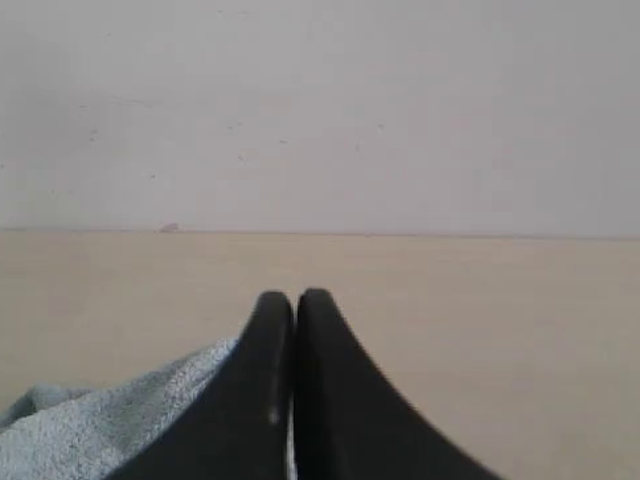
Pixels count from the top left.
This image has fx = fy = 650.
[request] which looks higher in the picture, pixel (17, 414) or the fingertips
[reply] The fingertips.
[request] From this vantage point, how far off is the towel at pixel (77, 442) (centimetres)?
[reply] Approx. 40.4 cm.
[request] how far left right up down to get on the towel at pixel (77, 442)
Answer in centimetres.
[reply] Left: 13.3 cm / down: 23.1 cm.
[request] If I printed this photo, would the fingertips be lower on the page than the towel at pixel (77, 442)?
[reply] No.
